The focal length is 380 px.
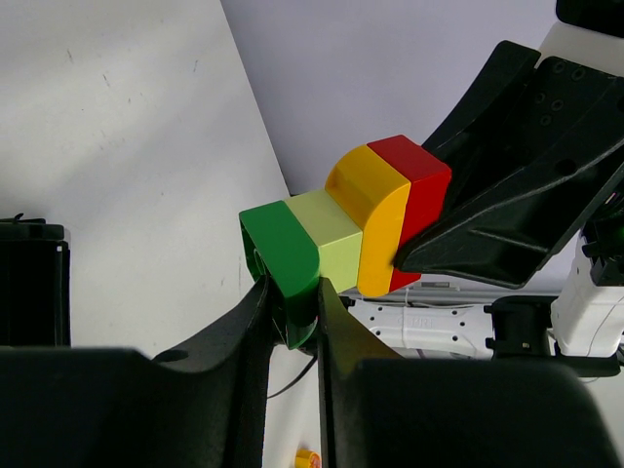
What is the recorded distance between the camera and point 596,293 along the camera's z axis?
0.35 meters

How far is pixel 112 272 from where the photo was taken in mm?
358

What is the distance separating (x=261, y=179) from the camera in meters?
0.64

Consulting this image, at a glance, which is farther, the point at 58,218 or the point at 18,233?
the point at 58,218

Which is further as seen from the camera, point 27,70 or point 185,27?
point 185,27

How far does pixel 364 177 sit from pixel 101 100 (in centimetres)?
31.7

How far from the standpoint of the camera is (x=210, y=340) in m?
0.08

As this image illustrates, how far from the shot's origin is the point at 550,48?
181 mm

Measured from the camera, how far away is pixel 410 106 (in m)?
0.62

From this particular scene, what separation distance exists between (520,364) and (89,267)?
0.37 m

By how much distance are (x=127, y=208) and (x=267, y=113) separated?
0.37 metres

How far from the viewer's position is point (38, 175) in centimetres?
29.6

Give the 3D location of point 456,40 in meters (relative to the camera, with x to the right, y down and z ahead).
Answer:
(0.208, -0.279, 0.537)

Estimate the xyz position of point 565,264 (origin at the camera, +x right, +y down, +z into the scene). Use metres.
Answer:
(0.493, 0.055, 0.732)

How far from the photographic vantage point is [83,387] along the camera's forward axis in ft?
0.11

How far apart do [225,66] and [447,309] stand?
465mm

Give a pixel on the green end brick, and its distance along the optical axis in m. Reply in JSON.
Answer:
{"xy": [278, 258], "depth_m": 0.135}

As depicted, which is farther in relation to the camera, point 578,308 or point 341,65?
point 341,65
